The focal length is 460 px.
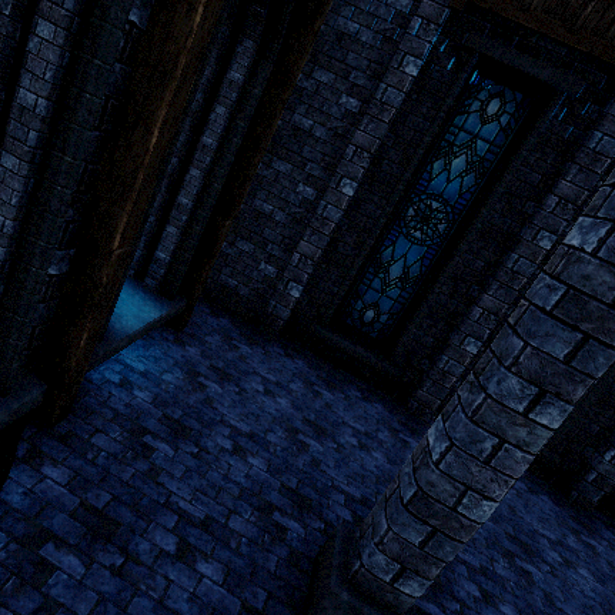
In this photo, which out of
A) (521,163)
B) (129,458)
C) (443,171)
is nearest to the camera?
(129,458)

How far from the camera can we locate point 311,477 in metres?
5.36

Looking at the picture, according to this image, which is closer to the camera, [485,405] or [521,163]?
[485,405]

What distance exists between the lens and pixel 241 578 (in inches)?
148

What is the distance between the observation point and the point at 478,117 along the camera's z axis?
7.40 metres

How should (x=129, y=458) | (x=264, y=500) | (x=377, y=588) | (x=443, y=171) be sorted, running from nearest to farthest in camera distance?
(x=377, y=588)
(x=129, y=458)
(x=264, y=500)
(x=443, y=171)

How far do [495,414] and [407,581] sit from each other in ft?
4.80

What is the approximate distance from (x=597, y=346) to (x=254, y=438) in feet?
12.2

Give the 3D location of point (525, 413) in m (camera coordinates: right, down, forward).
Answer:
(1.34, 0.65, 3.03)

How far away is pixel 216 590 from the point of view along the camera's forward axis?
354cm

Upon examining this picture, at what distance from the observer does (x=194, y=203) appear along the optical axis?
18.6ft

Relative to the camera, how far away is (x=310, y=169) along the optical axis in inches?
296

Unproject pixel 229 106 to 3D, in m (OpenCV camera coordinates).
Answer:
(-0.94, -2.37, 5.22)

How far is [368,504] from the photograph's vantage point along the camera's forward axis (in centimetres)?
546

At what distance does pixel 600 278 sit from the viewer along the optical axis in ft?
9.09

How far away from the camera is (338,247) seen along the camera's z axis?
7.99m

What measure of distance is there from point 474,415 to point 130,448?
3113 millimetres

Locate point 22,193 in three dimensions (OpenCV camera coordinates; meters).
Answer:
(-1.80, -0.72, 2.68)

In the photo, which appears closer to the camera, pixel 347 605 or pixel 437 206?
pixel 347 605

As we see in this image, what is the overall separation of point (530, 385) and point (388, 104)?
5409 millimetres

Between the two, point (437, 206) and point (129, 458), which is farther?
point (437, 206)

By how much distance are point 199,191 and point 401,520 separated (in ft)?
13.9

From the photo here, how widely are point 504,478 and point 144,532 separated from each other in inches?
107
